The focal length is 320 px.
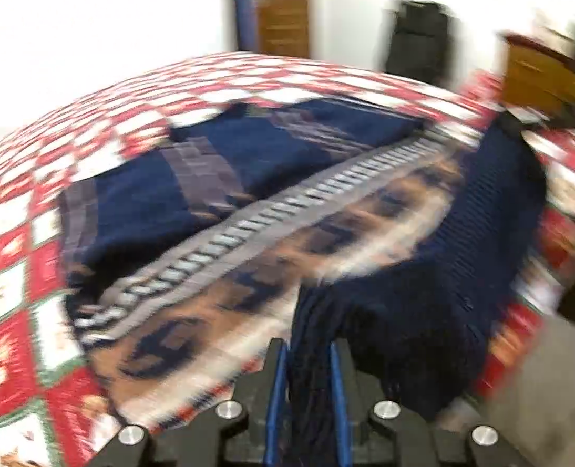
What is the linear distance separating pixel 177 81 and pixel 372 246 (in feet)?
2.827

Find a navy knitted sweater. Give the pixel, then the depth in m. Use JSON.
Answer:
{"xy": [223, 245], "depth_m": 0.247}

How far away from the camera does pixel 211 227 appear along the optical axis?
263mm

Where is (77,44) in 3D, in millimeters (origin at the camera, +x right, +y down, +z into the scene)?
(-1418, -1307, 1543)

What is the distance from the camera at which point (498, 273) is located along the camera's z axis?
7.09 inches

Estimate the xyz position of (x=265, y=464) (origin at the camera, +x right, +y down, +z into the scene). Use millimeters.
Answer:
(-6, 52, 59)

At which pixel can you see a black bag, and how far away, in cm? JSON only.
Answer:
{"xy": [417, 35], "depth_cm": 180.1}

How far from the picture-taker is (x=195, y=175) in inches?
12.09

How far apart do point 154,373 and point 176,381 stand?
16 mm

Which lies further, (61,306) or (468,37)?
(468,37)

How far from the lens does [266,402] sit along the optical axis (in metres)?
0.079

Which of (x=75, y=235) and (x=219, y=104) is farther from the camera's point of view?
(x=219, y=104)

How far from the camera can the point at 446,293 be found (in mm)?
158

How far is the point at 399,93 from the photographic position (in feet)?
1.974

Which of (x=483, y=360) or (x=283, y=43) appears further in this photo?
(x=283, y=43)

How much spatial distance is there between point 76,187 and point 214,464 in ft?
1.226

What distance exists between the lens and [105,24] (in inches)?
63.34

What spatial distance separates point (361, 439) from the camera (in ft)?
0.213

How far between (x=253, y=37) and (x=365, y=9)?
959 mm
